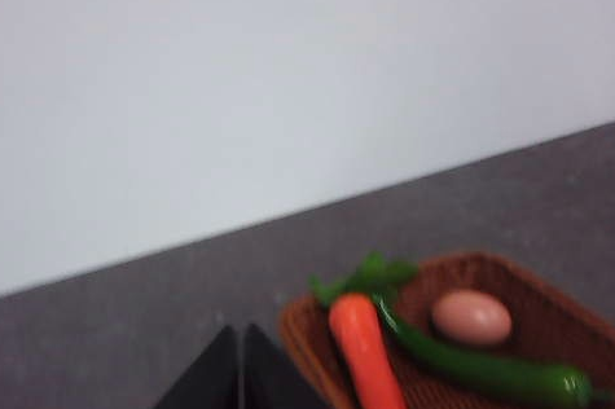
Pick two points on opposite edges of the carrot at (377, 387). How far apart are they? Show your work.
Actual size ≈ 2.9 cm
Endpoints: (356, 394), (396, 381)
Size in pixels = sqrt((396 - 356)^2 + (394 - 381)^2) = 42 px
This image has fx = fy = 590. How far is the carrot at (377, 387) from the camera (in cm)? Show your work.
Distance from the camera = focal length * actual size / size in pixels = 590 * 2.9 / 42 = 40.7 cm
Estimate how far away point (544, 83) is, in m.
0.828
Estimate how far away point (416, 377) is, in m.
0.448
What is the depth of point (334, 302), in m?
0.466
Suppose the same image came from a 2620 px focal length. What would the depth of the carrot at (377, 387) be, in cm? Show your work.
Distance from the camera = focal length * actual size / size in pixels = 2620 * 2.9 / 42 = 180.9 cm
